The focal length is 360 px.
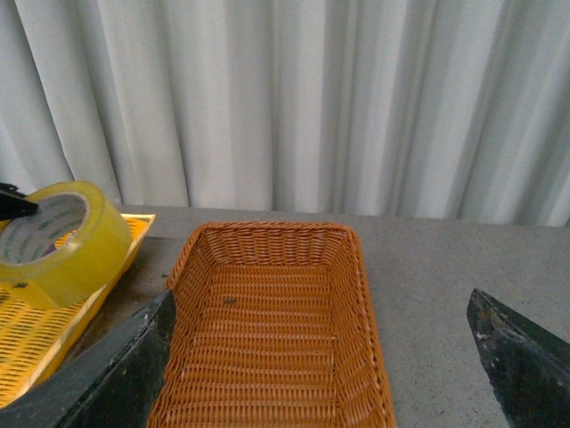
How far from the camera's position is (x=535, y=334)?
0.079 m

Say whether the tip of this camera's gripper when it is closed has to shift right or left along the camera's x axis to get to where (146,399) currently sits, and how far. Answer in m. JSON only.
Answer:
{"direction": "left", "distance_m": 0.042}

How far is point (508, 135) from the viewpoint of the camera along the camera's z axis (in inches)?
24.14

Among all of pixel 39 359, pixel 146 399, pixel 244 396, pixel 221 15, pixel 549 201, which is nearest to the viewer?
pixel 146 399

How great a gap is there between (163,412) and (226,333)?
11.0cm

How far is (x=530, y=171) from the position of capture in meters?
0.626

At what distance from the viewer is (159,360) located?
9.2 centimetres

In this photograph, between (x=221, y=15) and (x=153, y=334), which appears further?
(x=221, y=15)

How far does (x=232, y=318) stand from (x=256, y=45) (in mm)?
417

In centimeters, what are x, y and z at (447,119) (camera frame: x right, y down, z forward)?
(27.7, -16.8, 60.3)

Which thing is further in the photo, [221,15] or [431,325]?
[221,15]

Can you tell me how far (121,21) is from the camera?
0.536m

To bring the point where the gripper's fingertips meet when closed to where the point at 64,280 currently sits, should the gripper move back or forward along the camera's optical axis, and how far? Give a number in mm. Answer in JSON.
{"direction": "forward", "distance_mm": 205}

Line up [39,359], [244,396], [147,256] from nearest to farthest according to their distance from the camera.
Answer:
[244,396] < [39,359] < [147,256]

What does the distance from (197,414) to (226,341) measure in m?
0.089

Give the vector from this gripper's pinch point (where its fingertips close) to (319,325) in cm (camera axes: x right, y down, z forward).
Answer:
(3.4, 11.0, 33.6)

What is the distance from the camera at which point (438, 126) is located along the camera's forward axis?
0.615 meters

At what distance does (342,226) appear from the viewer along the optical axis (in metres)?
0.522

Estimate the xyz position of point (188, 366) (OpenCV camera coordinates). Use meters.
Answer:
(-0.106, 0.162, 0.385)

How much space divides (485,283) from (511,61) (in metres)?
0.361

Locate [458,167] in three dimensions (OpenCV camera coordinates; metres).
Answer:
(0.310, -0.092, 0.634)

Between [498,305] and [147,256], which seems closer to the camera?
[498,305]

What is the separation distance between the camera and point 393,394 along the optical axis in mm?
369

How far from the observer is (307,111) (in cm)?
61.1

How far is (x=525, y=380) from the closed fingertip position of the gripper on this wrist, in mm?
53

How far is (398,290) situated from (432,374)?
0.138m

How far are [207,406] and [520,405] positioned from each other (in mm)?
328
